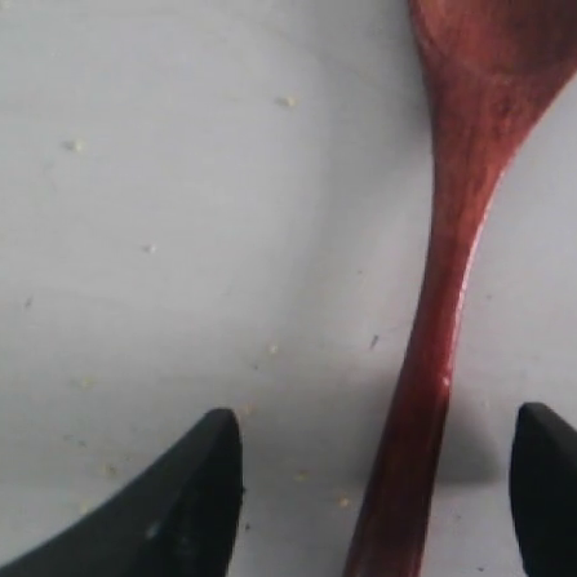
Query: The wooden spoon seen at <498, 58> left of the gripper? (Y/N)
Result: N
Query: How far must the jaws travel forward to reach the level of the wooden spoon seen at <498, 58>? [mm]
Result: 17 millimeters
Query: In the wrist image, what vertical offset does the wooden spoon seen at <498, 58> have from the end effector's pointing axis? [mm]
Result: up by 70 millimeters
